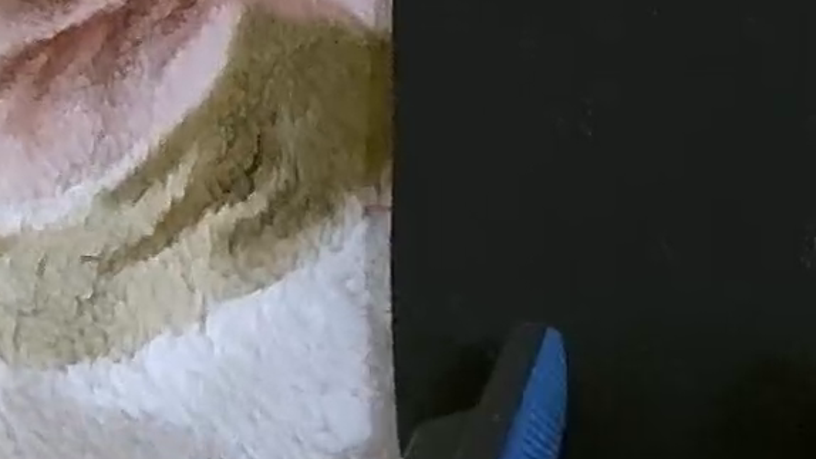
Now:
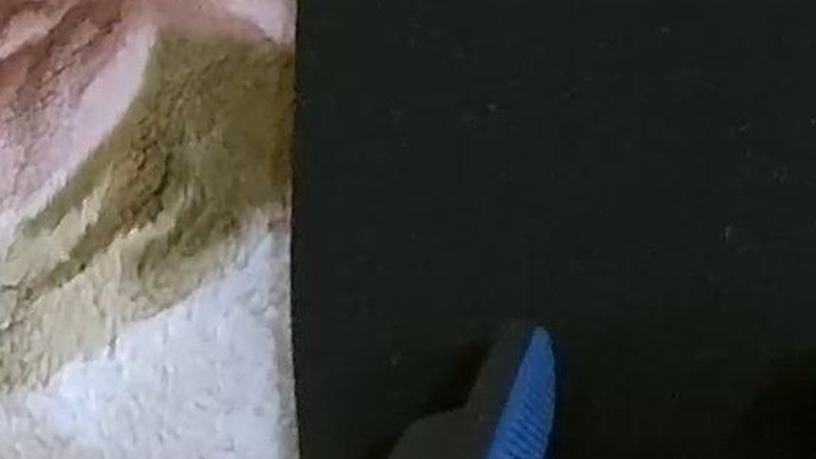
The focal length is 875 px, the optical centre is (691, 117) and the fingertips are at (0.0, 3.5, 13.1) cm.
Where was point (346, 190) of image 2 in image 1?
[444, 182]
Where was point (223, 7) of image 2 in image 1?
out of view
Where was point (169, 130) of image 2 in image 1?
[260, 109]
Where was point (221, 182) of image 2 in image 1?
[315, 165]
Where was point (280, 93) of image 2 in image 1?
[375, 80]
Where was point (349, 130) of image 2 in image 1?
[454, 122]
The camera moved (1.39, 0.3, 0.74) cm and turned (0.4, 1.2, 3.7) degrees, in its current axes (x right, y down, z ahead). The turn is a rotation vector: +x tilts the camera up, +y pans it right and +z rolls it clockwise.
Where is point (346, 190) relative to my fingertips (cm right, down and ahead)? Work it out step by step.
Same point in image 1: (444, 182)
Lens distortion: too large to triangulate
Depth ~ 13.8 cm
Right of the camera ~ -5.8 cm
Down from the camera ~ 1.2 cm
Offset = (right, down, depth) - fingertips = (-5.8, 1.2, 13.8) - (0.0, 3.5, 13.1) = (-5.8, -2.3, 0.7) cm
Would closing now pinch that exact spot? no
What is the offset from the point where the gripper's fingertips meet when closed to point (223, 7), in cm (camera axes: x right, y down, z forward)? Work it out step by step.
Same point in image 1: out of view, so can't triangulate
Depth ~ 17.6 cm
Right of the camera ~ -10.5 cm
Down from the camera ~ -2.5 cm
Offset = (right, down, depth) - fingertips = (-10.5, -2.5, 17.6) - (0.0, 3.5, 13.1) = (-10.5, -6.0, 4.5) cm
Would closing now pinch that exact spot? no
